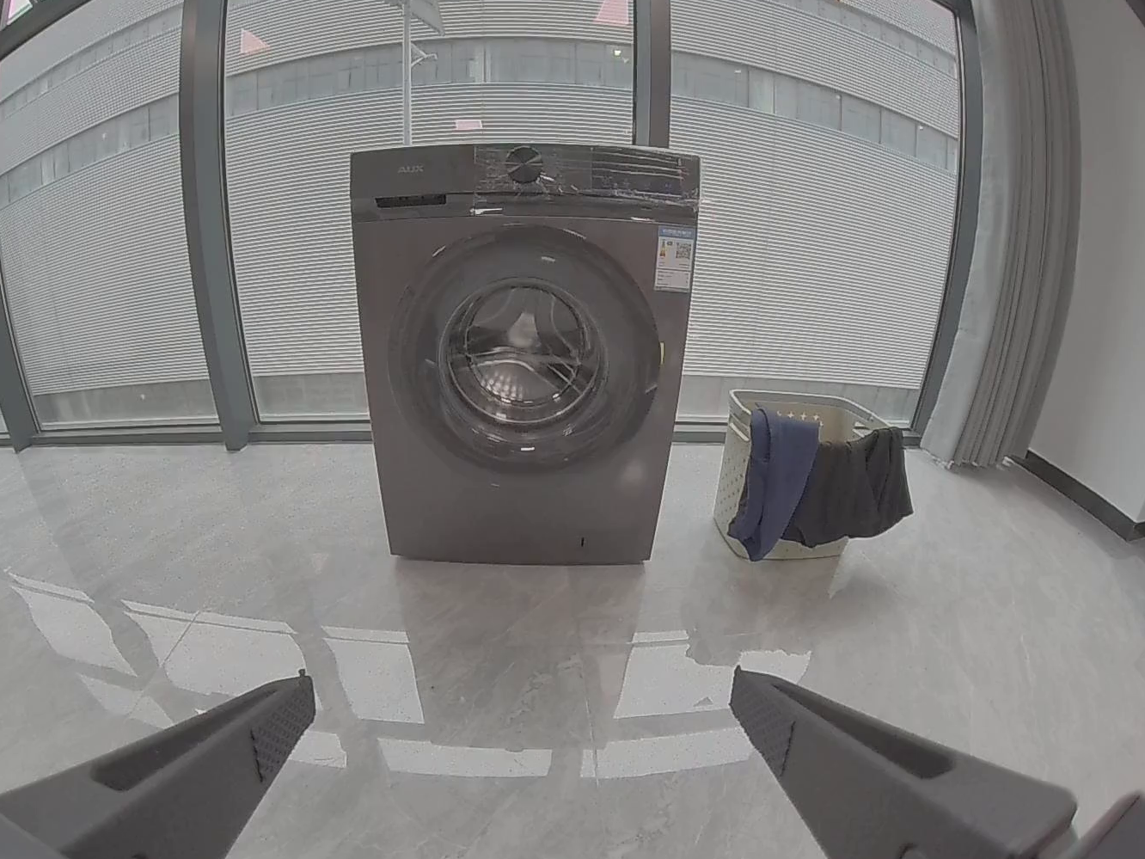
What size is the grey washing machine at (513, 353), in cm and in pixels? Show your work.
Real size ≈ 58.1 cm
Opposite edges: (363, 351), (683, 356)
Apparent size = √((683 - 363)² + (356 - 351)²) = 320 px
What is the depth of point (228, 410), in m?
1.49
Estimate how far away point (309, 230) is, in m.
1.36
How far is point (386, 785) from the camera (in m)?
0.54
